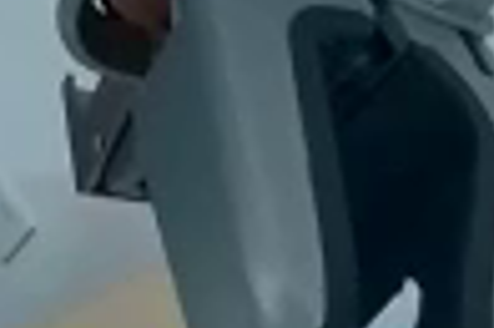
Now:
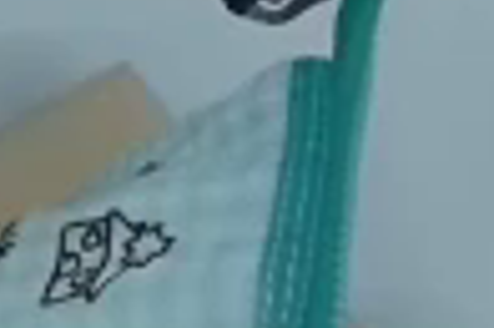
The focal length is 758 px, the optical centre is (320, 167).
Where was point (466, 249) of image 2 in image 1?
out of view
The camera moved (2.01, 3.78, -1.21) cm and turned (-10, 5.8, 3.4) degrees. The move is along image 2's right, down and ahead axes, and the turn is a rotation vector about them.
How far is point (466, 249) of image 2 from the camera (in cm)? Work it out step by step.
In image 1: out of view, so can't triangulate
Estimated depth: about 86.5 cm
